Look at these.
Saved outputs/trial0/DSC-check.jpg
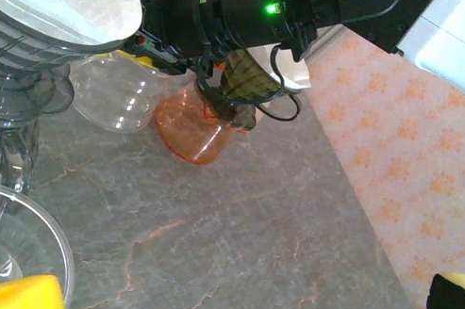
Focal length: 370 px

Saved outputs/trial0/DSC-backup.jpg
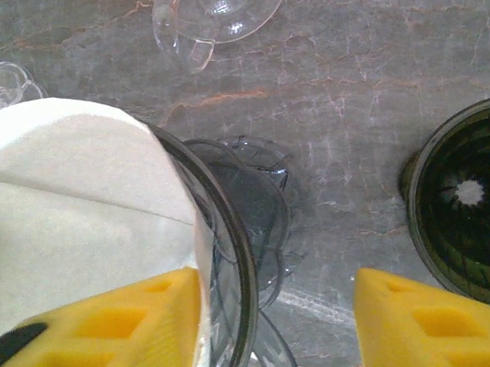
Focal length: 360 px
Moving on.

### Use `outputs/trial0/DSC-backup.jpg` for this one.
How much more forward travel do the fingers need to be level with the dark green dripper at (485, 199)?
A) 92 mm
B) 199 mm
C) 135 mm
C

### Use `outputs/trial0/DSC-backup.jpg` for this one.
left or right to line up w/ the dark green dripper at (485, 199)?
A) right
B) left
A

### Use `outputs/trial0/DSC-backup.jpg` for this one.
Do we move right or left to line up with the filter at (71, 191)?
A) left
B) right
A

